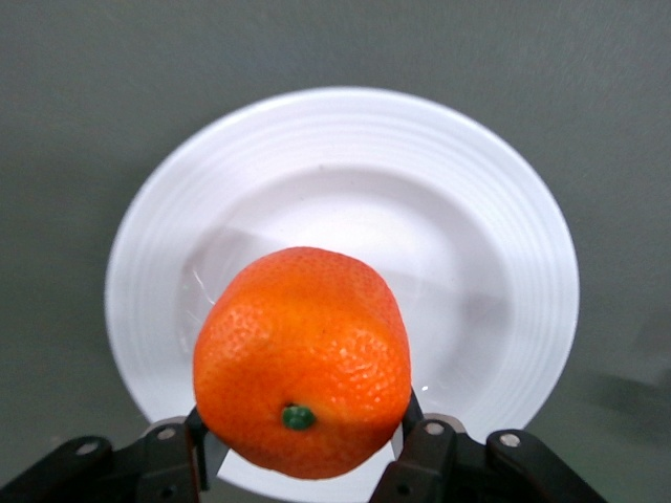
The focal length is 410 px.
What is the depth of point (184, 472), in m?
0.09
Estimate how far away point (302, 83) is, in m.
0.18
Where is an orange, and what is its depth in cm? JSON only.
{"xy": [301, 355], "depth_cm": 10.8}
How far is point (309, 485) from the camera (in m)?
0.25
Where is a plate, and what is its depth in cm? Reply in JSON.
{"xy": [381, 177], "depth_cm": 18.0}
